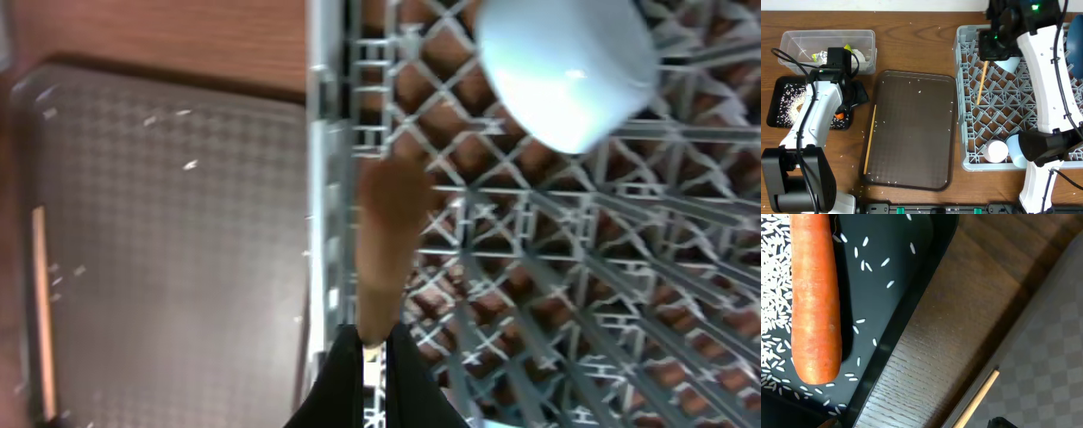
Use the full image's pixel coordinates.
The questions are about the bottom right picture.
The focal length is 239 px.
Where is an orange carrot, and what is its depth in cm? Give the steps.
Pixel: (815, 294)
Endpoints: (792, 299), (838, 299)
Apparent span = 838 − 792 = 46 px
Actual span ≈ 2.7 cm
Distance from the camera = focal length × actual span ÷ apparent span = 239 × 2.7 ÷ 46 = 14.0 cm
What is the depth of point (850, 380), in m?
0.177
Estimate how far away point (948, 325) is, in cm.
17.2
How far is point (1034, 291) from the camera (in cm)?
16.7
